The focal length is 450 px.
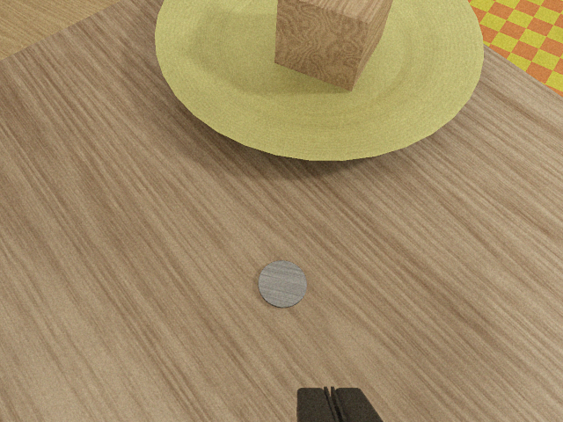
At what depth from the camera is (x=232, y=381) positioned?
0.617 ft

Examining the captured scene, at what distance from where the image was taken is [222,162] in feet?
0.780

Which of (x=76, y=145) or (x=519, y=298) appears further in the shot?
(x=76, y=145)

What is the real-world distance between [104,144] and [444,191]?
18.0 cm

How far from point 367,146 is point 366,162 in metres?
0.015

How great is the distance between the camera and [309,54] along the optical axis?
0.248 m

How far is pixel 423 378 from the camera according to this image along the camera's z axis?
19.3 cm

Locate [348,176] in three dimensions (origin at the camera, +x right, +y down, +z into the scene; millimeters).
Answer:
(35, -18, 238)

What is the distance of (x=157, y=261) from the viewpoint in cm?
21.0

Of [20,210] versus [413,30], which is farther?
[413,30]

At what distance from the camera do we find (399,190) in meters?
0.235

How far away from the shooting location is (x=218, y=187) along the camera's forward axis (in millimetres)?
231

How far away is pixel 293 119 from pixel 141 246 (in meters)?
0.103

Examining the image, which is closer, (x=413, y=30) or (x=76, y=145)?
(x=76, y=145)

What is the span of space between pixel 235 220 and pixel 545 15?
244 millimetres

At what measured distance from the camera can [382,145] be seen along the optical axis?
228 millimetres

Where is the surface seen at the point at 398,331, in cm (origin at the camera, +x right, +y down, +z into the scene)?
(5.1, 5.3, 20.2)
